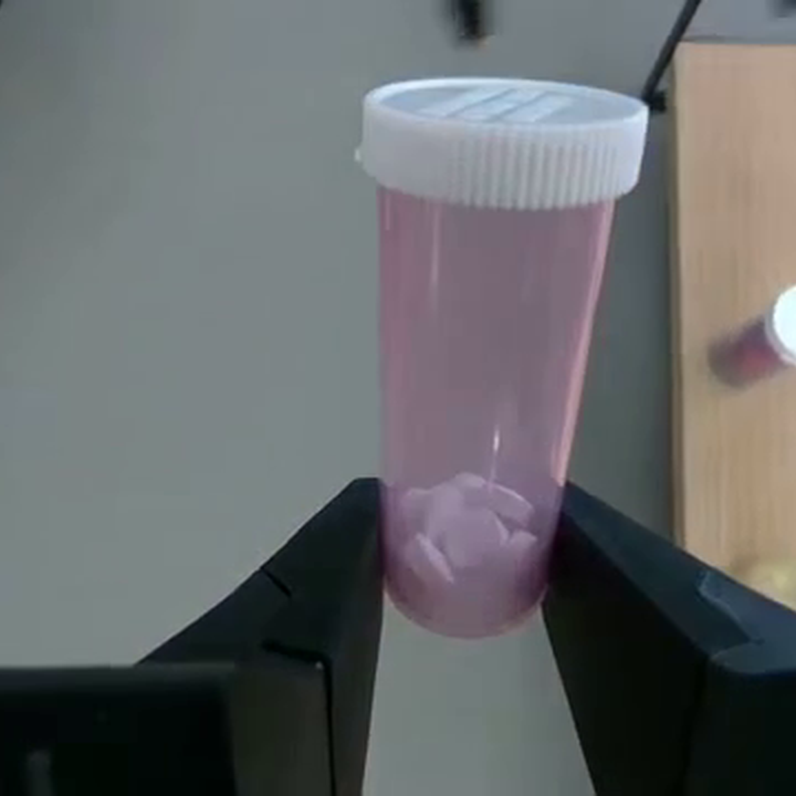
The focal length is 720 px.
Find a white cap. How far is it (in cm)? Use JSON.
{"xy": [483, 142], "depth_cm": 6.0}
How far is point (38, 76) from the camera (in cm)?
38.0
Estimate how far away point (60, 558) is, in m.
0.335
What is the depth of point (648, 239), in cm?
35.3
